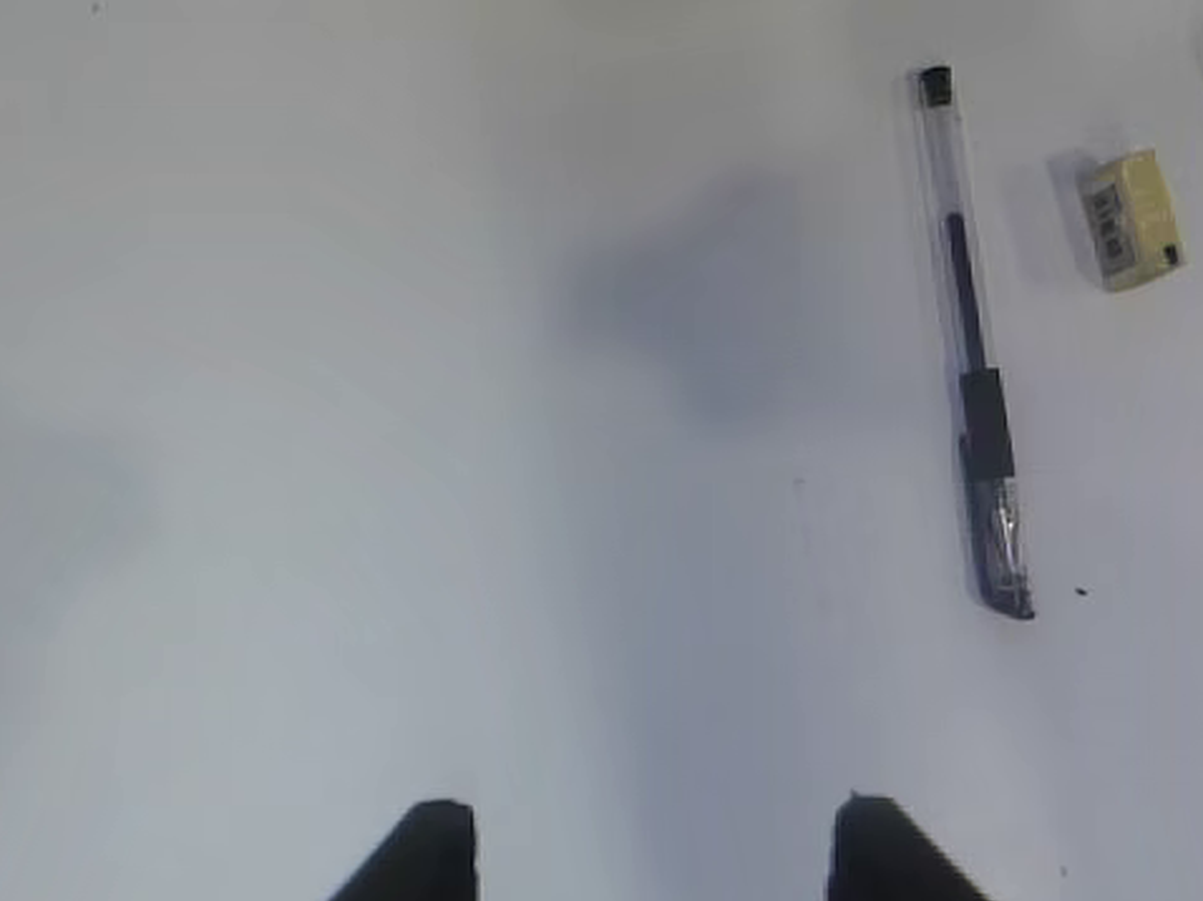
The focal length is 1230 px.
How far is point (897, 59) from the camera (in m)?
0.340
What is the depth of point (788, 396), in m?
0.332
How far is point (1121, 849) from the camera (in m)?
0.341
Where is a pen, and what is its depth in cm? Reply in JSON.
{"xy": [987, 439], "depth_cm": 33.3}
